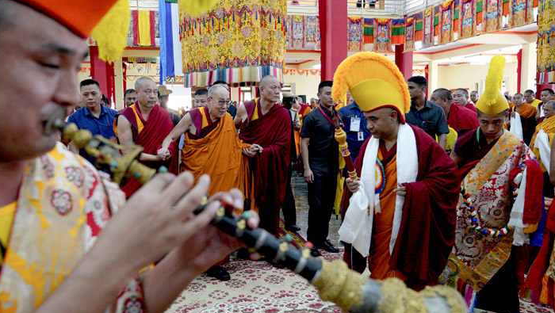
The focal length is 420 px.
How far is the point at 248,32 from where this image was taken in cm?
396

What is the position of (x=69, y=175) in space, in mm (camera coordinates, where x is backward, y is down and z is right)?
(-740, 34, -372)

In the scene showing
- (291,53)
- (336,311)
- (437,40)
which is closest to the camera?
(336,311)

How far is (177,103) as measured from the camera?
17.8 meters

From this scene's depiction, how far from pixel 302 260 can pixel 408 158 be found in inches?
66.0

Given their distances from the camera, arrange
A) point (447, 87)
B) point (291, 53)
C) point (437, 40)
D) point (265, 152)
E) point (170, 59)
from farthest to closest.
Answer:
point (447, 87)
point (291, 53)
point (437, 40)
point (170, 59)
point (265, 152)

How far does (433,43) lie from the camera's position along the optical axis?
10279 mm

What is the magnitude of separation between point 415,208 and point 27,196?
185cm

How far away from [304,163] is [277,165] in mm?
315

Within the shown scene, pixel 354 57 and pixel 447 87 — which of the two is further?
pixel 447 87

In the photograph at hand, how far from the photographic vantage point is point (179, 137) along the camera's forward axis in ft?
12.5

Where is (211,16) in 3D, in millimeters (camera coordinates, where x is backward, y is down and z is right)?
(-3947, -1328, -627)

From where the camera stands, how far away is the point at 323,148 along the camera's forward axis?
13.4ft

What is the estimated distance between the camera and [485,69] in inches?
736

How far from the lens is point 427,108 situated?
4.04 meters

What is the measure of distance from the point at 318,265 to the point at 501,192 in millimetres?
2196

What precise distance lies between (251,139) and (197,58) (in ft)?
3.43

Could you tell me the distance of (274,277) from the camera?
3363mm

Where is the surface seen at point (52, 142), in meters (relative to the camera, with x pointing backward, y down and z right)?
(-0.63, -0.02, -0.34)

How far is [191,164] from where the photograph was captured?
11.7 feet

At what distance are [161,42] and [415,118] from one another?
9.22 ft

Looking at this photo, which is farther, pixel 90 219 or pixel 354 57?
pixel 354 57
